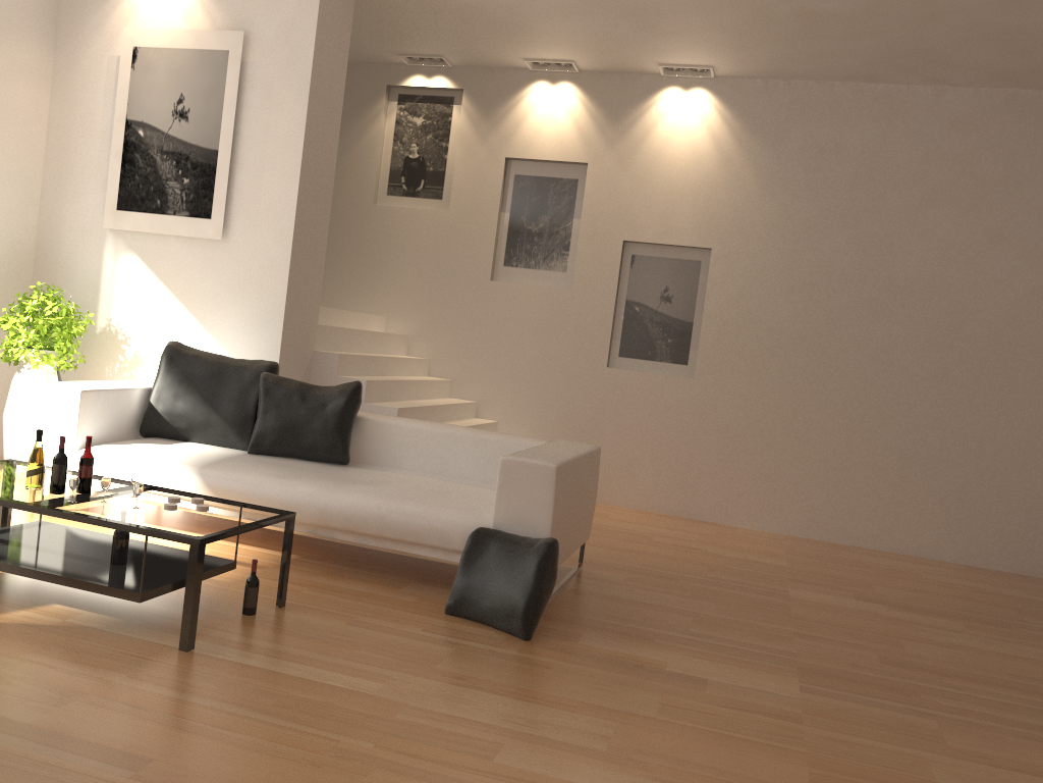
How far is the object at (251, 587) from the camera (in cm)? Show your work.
Endpoints: (255, 558), (248, 615)
True span ≈ 24.6 cm
Span in the image = √((255 - 248)² + (615 - 558)²) = 57 px
Focal length ≈ 900 px
Distance = focal length · true span / span in the image = 900 · 24.6 / 57 = 388.4 cm
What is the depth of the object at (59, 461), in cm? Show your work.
Endpoints: (63, 435), (57, 494)
True span ≈ 24.7 cm
Span in the image = √((63 - 57)² + (494 - 435)²) = 59 px
Distance = focal length · true span / span in the image = 900 · 24.7 / 59 = 376.8 cm
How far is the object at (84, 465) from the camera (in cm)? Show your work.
Endpoints: (88, 435), (83, 494)
True span ≈ 25.5 cm
Span in the image = √((88 - 83)² + (494 - 435)²) = 59 px
Distance = focal length · true span / span in the image = 900 · 25.5 / 59 = 389.0 cm
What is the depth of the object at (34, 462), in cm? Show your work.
Endpoints: (39, 429), (33, 489)
True span ≈ 25.5 cm
Span in the image = √((39 - 33)² + (489 - 429)²) = 60 px
Distance = focal length · true span / span in the image = 900 · 25.5 / 60 = 382.5 cm
